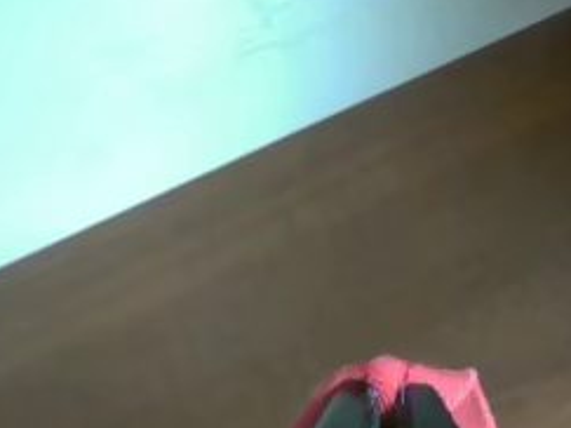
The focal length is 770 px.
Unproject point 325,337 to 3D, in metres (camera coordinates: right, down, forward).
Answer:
(0.040, 0.114, 0.732)

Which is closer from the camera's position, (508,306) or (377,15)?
(508,306)

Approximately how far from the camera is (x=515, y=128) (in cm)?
82.3

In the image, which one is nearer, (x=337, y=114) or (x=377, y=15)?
(x=377, y=15)

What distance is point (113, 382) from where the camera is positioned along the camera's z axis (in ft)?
2.52

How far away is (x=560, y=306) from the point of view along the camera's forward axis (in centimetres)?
67.9

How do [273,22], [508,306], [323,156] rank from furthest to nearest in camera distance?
1. [323,156]
2. [273,22]
3. [508,306]

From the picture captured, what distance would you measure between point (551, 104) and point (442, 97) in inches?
4.99

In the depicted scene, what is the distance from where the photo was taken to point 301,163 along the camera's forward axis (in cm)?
87.9

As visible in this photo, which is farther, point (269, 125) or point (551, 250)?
point (269, 125)

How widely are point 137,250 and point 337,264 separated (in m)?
0.23

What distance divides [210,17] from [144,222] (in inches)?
9.88

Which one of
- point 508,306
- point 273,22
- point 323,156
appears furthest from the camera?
point 323,156

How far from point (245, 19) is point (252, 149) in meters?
0.18

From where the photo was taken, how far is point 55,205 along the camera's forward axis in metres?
0.88

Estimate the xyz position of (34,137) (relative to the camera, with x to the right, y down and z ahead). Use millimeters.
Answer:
(-251, -80, 807)

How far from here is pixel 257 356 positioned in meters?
0.74

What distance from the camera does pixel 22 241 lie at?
89.5 cm

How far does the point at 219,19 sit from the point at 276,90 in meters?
0.12

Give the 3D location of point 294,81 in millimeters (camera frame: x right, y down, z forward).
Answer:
(13, -152, 865)

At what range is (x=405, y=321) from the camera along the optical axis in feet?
2.35

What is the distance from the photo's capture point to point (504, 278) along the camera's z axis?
2.337 feet

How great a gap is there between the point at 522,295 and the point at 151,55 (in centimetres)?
43.5
